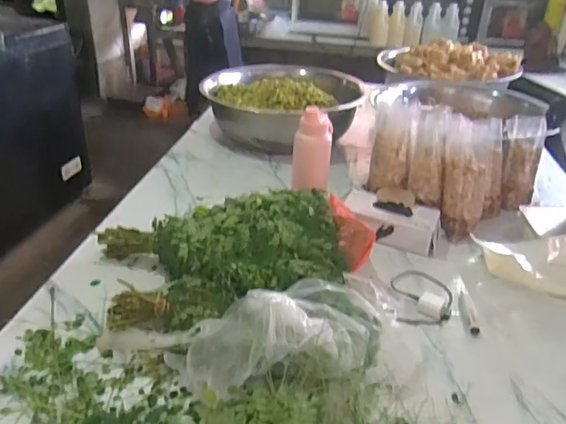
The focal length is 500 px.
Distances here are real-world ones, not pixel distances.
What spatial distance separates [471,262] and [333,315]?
46.0 centimetres

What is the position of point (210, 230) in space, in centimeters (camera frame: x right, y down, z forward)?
(-14.5, 3.6, 99.5)

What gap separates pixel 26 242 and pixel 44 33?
988 millimetres

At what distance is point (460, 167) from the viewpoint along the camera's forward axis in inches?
45.45

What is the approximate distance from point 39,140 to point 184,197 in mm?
1364

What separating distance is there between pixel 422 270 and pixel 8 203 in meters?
1.917

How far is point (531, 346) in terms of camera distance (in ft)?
2.916

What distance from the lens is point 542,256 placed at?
43.67 inches

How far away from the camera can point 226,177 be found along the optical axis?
4.731 ft

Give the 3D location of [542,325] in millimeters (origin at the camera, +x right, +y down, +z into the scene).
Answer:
(470, 206, 925)

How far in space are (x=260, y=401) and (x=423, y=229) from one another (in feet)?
1.893

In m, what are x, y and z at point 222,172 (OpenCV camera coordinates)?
(-0.181, -0.118, 1.474)

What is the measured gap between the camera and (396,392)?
0.795 meters

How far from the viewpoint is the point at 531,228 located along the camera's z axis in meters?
1.188

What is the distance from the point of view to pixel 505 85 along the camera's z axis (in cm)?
197.6

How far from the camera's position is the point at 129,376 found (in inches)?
31.14

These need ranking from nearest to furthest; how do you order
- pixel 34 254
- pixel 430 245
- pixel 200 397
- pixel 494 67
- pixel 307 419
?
pixel 307 419 < pixel 200 397 < pixel 430 245 < pixel 494 67 < pixel 34 254

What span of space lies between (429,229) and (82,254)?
758 millimetres

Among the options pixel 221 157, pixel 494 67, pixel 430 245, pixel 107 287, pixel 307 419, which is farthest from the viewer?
pixel 494 67

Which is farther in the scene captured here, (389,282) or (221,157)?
(221,157)

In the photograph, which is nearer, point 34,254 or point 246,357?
point 246,357

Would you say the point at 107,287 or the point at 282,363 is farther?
the point at 107,287

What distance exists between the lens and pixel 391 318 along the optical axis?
808 millimetres
